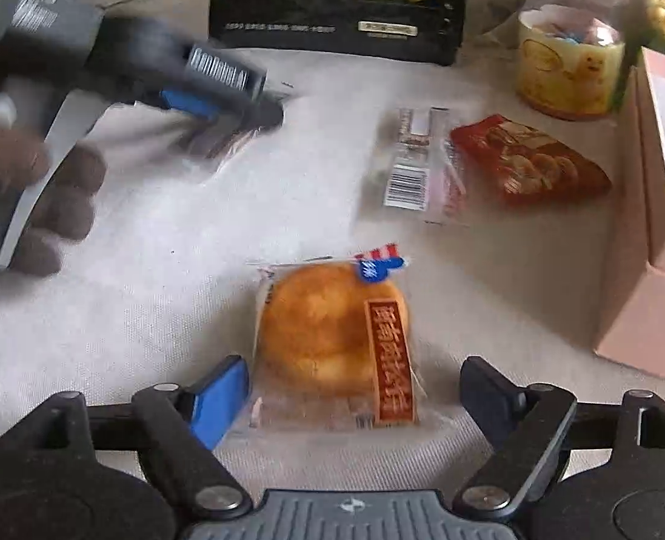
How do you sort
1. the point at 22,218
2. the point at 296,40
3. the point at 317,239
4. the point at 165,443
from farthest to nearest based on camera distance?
the point at 296,40 → the point at 317,239 → the point at 22,218 → the point at 165,443

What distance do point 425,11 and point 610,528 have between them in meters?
0.359

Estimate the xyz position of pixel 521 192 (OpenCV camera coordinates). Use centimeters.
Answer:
(9.3, -3.8, 20.8)

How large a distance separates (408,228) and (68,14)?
6.97 inches

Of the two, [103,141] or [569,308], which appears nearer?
[569,308]

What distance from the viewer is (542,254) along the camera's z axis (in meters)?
0.195

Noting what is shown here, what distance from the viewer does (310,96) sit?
305 mm

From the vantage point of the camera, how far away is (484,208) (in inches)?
8.55

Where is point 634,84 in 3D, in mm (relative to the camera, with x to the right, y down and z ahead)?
(177, -109, 206)

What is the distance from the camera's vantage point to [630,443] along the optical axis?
0.062m

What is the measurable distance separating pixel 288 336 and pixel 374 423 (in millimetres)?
42

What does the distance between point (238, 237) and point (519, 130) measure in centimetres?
17.2

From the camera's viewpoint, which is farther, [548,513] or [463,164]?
[463,164]

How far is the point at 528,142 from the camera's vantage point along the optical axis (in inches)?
9.15

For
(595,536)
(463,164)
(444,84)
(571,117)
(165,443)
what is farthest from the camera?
(444,84)

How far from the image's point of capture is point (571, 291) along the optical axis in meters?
0.179

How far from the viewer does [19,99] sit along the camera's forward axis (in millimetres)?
139

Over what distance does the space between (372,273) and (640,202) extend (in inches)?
4.37

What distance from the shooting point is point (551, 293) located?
0.589 ft

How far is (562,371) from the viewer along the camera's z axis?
0.154 m

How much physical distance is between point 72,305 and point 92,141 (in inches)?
6.31

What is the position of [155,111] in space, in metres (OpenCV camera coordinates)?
(-0.136, -0.119, 0.310)

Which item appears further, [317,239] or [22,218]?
[317,239]
